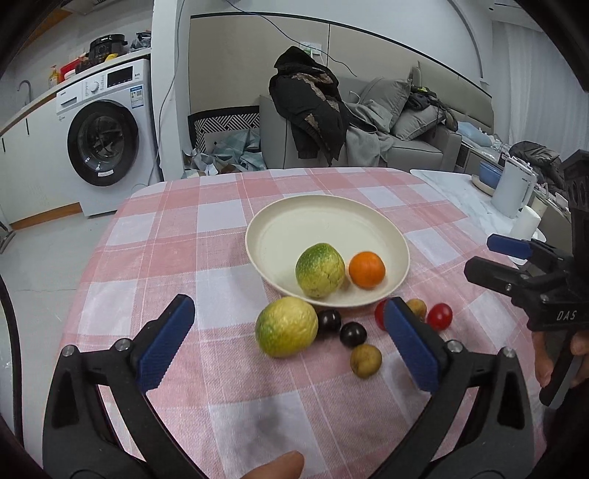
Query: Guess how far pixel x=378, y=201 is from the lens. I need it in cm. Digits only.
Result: 38.7
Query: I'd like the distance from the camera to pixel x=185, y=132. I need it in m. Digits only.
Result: 1.192
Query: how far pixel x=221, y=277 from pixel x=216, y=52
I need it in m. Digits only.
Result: 1.628
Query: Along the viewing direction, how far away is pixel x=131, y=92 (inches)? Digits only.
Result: 28.9
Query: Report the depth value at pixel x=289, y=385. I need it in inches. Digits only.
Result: 5.9
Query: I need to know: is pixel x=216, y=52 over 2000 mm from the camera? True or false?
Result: False
